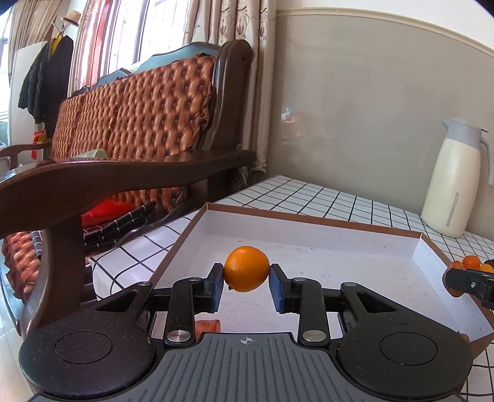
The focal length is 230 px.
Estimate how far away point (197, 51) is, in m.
0.600
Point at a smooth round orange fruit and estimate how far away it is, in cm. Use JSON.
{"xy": [246, 271], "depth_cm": 14.4}
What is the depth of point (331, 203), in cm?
50.9
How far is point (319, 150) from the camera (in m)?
0.643
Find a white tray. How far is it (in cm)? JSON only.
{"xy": [400, 264], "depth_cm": 27.9}
